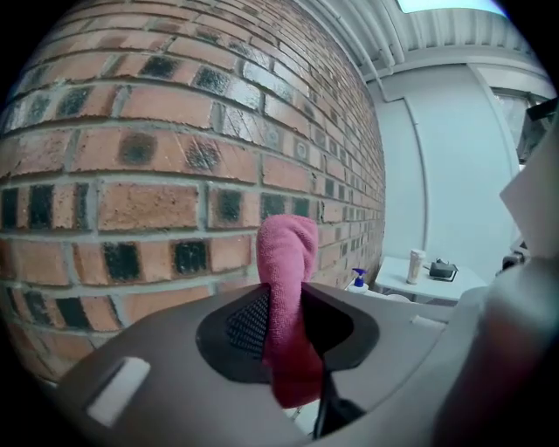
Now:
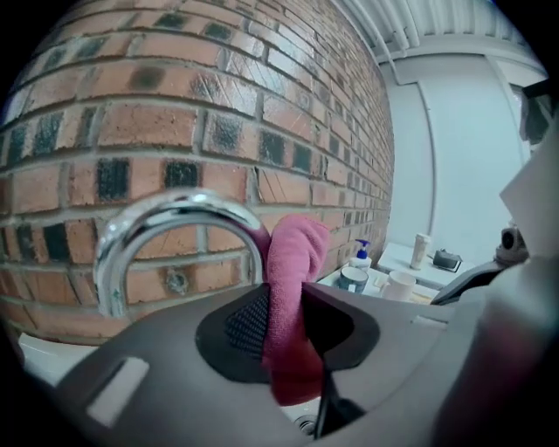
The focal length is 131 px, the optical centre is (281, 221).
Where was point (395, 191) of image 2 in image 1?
[388, 207]
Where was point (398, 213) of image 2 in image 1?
[392, 227]
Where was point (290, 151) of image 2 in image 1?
[289, 207]
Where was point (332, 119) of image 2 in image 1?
[327, 161]
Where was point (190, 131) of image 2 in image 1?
[194, 210]
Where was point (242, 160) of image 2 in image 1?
[246, 228]
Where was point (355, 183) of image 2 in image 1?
[349, 215]
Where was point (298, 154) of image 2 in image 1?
[296, 208]
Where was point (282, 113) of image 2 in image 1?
[281, 171]
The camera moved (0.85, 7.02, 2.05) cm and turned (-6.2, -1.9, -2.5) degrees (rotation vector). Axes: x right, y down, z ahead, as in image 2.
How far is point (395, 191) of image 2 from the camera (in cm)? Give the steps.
Same point in image 1: (388, 207)
Lens distortion: too large to triangulate
Depth by eye ≈ 97.2 cm
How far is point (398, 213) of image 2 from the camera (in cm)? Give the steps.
Same point in image 1: (392, 227)
Lens distortion: too large to triangulate
Depth by eye ≈ 97.0 cm
